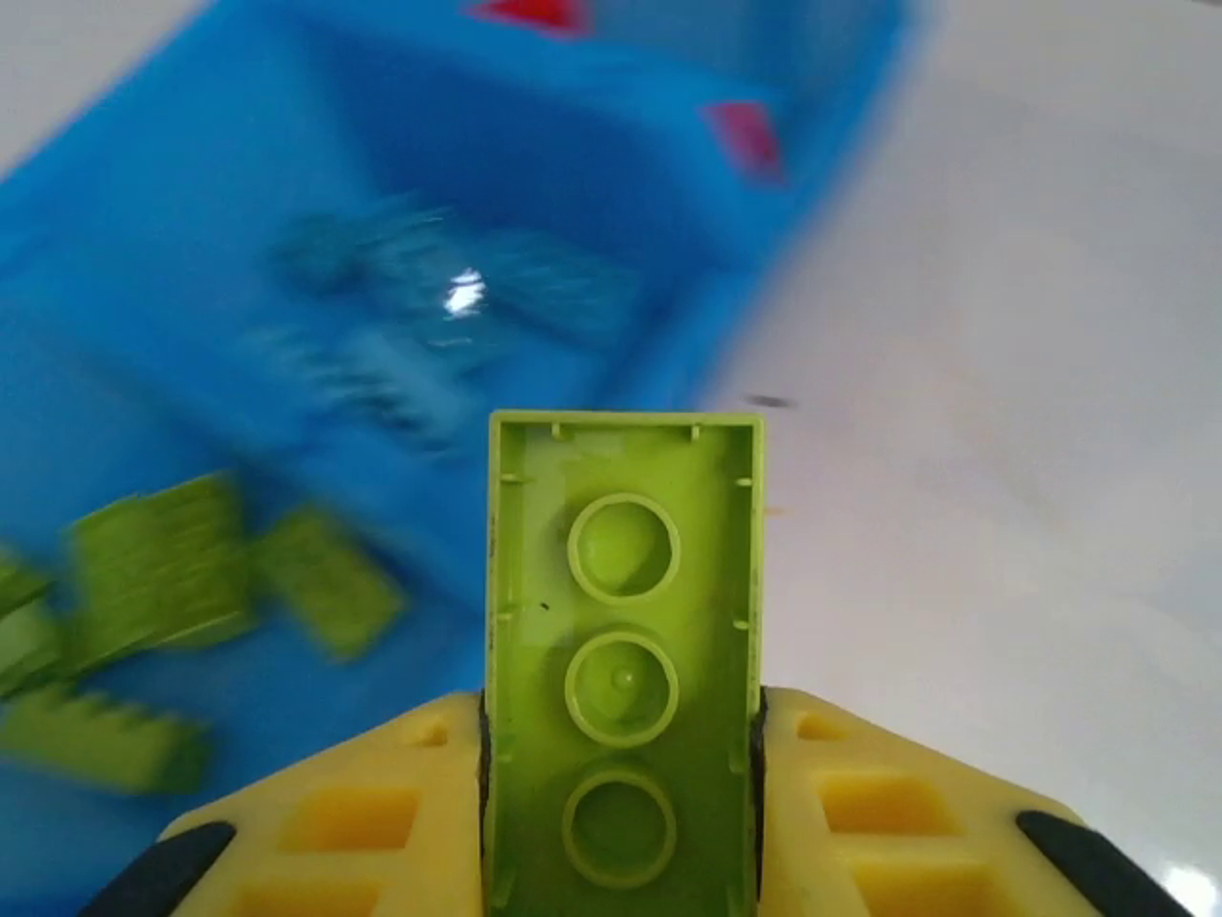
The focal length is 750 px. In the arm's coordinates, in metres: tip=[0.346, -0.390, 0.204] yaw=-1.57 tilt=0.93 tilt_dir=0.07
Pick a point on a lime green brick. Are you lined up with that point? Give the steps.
Lime green brick: pixel (625, 516)
Going straight down, the gripper lands at: (624, 737)
Error right in the image ≈ 0.002 m
Error up in the image ≈ 0.023 m
Image right, in the arm's axes = (cos(yaw), sin(yaw)) = (cos(-1.57), sin(-1.57)) = (0.001, -1.000)
Image up, in the arm's axes = (-sin(yaw), cos(yaw)) = (1.000, 0.001)
Move = error right · image right + error up · image up = 0.002 · (0.001, -1.000) + 0.023 · (1.000, 0.001) = (0.023, -0.002) m
Goal = tip + move = (0.346, -0.390) + (0.023, -0.002) = (0.369, -0.392) m
Distance to move = √(0.023² + (-0.002)²) = 0.023 m
Lined up (within 0.02 m)? 0.023 ≥ 0.02, so no
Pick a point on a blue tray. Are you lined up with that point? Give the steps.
Blue tray: pixel (281, 109)
Going straight down, the gripper lands at: (624, 737)
Error right in the image ≈ -0.154 m
Error up in the image ≈ 0.270 m
Image right, in the arm's axes = (cos(yaw), sin(yaw)) = (cos(-1.57), sin(-1.57)) = (0.001, -1.000)
Image up, in the arm's axes = (-sin(yaw), cos(yaw)) = (1.000, 0.001)
Move = error right · image right + error up · image up = -0.154 · (0.001, -1.000) + 0.270 · (1.000, 0.001) = (0.270, 0.154) m
Goal = tip + move = (0.346, -0.390) + (0.270, 0.154) = (0.616, -0.236) m
Distance to move = √(0.270² + 0.154²) = 0.311 m
Lined up (within 0.02 m)? 0.311 ≥ 0.02, so no
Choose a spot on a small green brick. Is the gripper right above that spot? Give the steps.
Small green brick: pixel (90, 740)
Going straight down, the gripper lands at: (624, 737)
Error right in the image ≈ -0.195 m
Error up in the image ≈ 0.020 m
Image right, in the arm's axes = (cos(yaw), sin(yaw)) = (cos(-1.57), sin(-1.57)) = (0.001, -1.000)
Image up, in the arm's axes = (-sin(yaw), cos(yaw)) = (1.000, 0.001)
Move = error right · image right + error up · image up = -0.195 · (0.001, -1.000) + 0.020 · (1.000, 0.001) = (0.020, 0.195) m
Goal = tip + move = (0.346, -0.390) + (0.020, 0.195) = (0.366, -0.195) m
Distance to move = √(0.020² + 0.195²) = 0.196 m
Lined up (within 0.02 m)? 0.196 ≥ 0.02, so no
